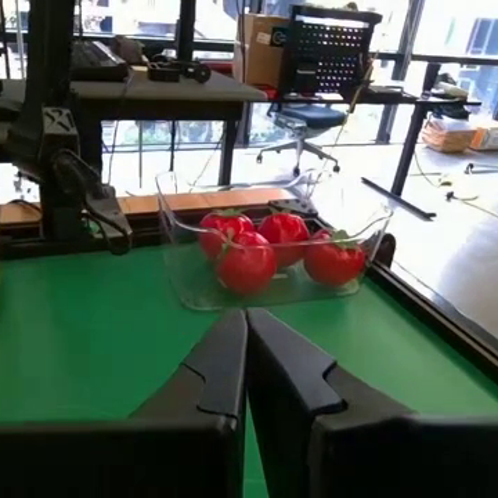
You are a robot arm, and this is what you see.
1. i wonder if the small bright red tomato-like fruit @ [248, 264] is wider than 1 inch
yes
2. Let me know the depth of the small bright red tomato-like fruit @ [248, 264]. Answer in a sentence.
In this image, the depth of the small bright red tomato-like fruit @ [248, 264] is roughly 19.2 inches.
